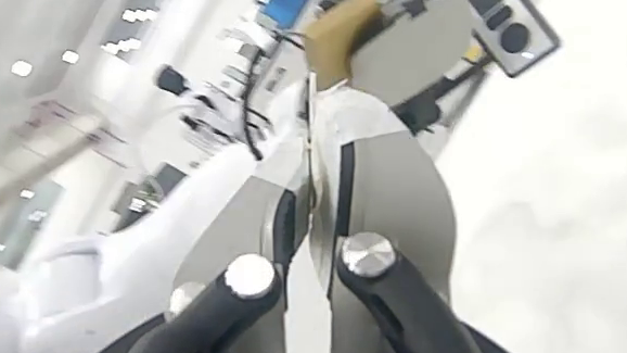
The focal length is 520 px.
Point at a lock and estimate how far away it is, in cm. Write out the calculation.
Location: (344, 33)
Endpoints: (305, 60), (381, 20)
Apparent span = √((381 - 305)² + (60 - 20)²) = 86 px
True span ≈ 3.5 cm
Distance from the camera = focal length × true span / apparent span = 520 × 3.5 / 86 = 21.2 cm
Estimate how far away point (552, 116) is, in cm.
51.0
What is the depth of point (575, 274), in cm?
38.1
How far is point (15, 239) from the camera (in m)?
6.15
